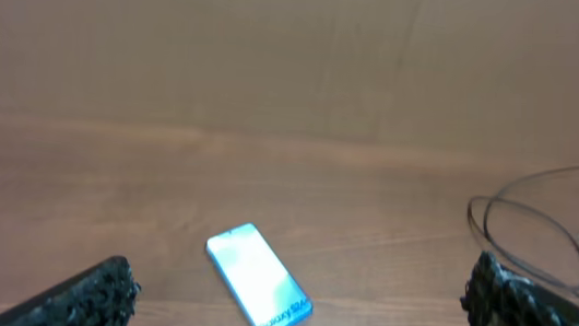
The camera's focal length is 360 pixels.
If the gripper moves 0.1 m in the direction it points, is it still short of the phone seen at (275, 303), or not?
Yes.
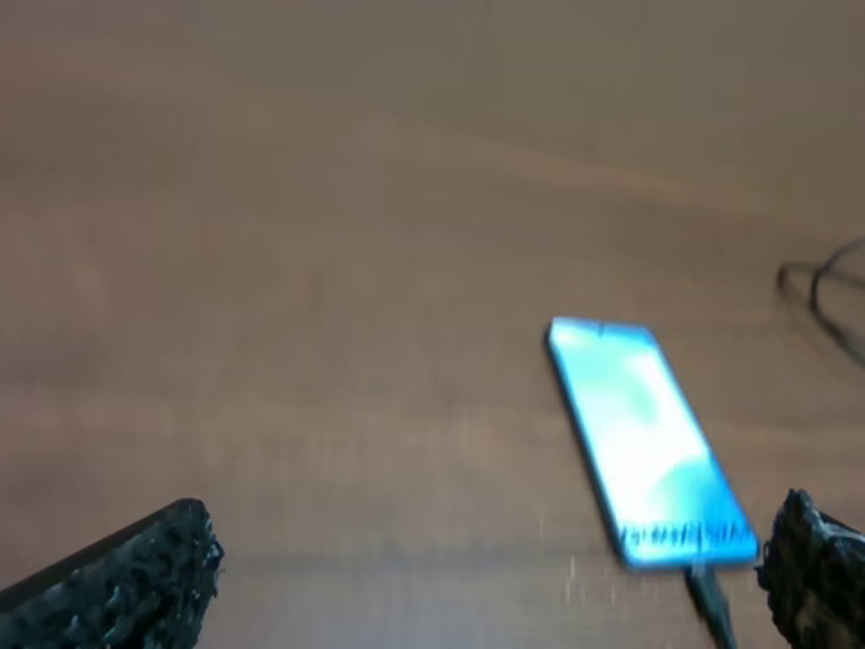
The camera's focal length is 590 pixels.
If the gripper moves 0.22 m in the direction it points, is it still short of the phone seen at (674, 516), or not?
No.
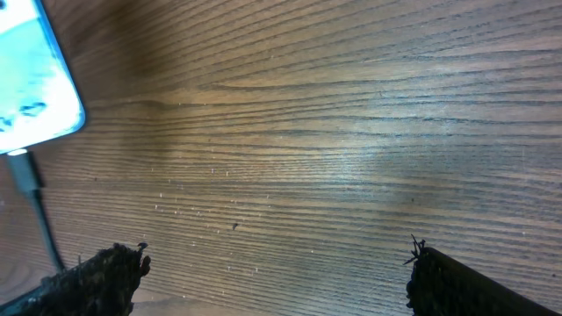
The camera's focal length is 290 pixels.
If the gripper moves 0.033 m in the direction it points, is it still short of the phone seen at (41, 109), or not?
Yes.
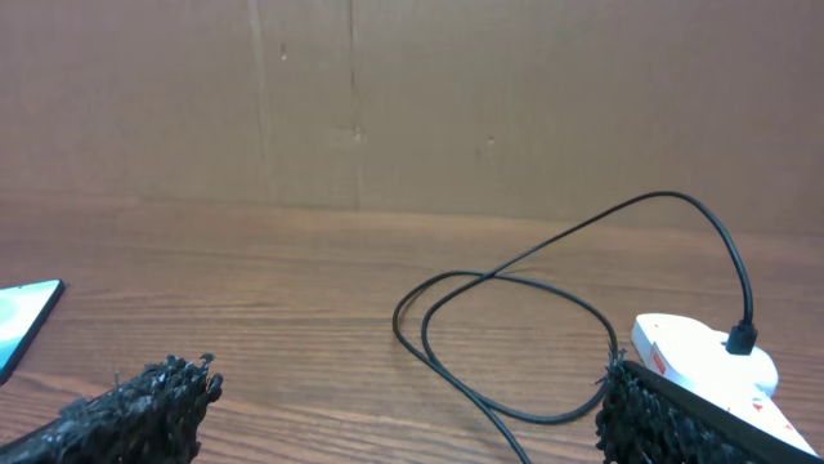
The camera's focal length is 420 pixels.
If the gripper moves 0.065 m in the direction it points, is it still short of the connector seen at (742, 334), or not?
Yes.
